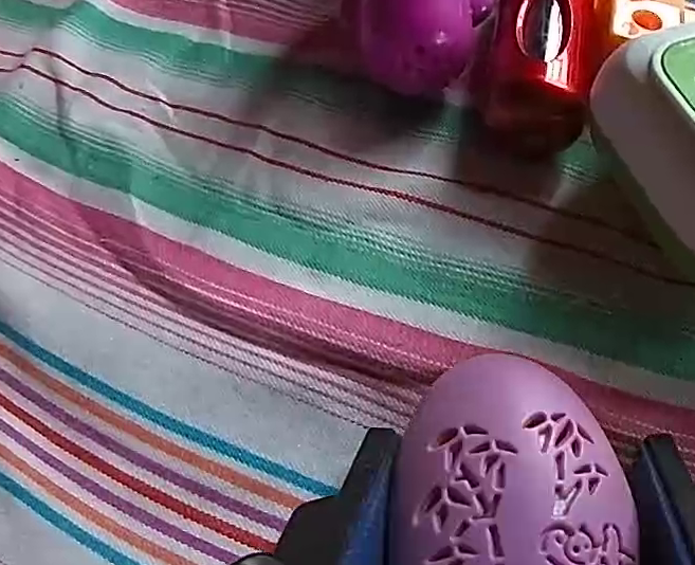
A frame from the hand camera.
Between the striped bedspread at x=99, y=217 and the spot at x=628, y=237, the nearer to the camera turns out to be the spot at x=628, y=237.
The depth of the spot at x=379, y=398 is 13.0 centimetres.
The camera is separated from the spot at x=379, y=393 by 13.0 centimetres.
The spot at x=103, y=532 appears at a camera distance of 12.4 centimetres.
